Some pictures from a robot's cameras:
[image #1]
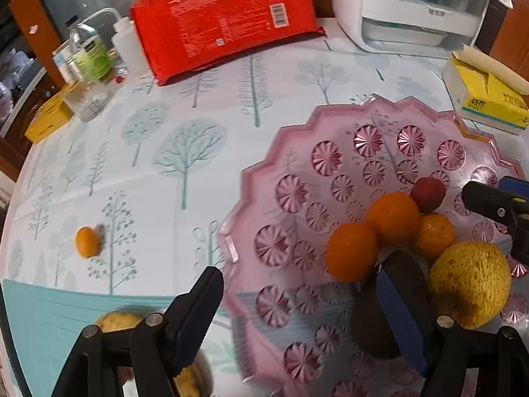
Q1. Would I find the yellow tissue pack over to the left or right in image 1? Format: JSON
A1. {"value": "right"}

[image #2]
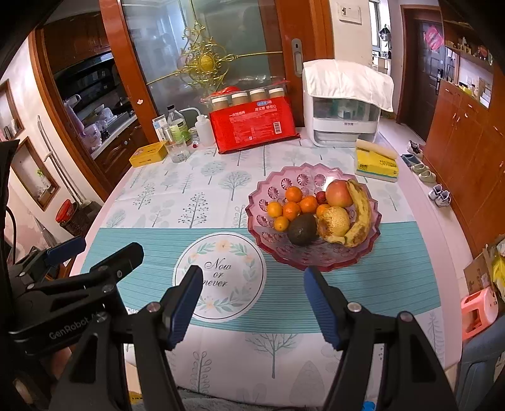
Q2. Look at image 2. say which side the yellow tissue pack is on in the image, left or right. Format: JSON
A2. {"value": "left"}

